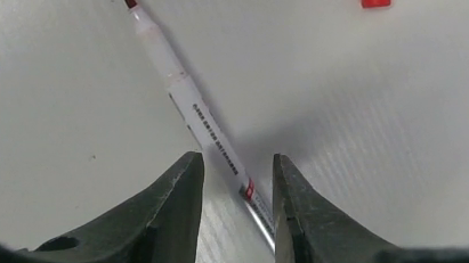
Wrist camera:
Query: Would the gripper still be short of the red pen near (177,85) after advancing 7 cm in the direction it points?
A: No
B: Yes
Result: A
Query: To center the gripper on the red pen near (177,85), go left or right?
A: right
B: left
Result: B
